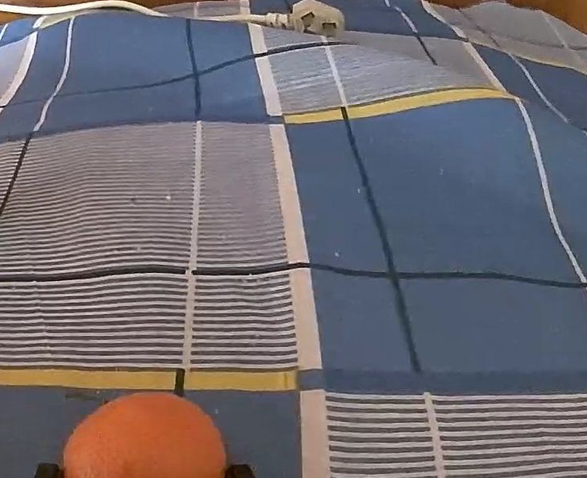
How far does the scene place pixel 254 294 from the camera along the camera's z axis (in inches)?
6.80

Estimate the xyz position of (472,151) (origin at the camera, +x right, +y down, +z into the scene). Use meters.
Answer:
(0.091, -0.046, 0.234)

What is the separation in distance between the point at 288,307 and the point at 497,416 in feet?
0.263

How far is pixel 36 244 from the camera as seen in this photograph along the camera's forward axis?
186mm

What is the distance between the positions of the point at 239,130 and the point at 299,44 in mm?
69

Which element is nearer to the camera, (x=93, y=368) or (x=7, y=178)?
(x=93, y=368)

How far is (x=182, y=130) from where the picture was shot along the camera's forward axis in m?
0.248

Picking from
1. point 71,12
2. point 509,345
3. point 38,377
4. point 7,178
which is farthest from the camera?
point 71,12

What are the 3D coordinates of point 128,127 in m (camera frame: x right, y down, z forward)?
(-0.084, -0.062, 0.250)

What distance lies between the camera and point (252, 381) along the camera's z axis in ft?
0.482

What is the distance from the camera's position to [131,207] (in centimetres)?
20.4

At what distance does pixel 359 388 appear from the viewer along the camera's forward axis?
0.148 meters

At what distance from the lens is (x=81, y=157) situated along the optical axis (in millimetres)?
231

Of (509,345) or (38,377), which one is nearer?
(38,377)

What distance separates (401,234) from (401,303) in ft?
0.118

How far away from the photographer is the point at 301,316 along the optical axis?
166mm

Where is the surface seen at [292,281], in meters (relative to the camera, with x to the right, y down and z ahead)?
(0.000, 0.015, 0.178)

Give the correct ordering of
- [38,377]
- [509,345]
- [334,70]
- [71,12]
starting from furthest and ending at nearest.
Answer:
[71,12]
[334,70]
[509,345]
[38,377]

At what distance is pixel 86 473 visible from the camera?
8.9 cm

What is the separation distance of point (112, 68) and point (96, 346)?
0.698 feet

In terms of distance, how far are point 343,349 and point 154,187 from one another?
0.111 m

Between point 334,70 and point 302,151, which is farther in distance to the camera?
point 334,70

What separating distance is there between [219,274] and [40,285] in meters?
0.069
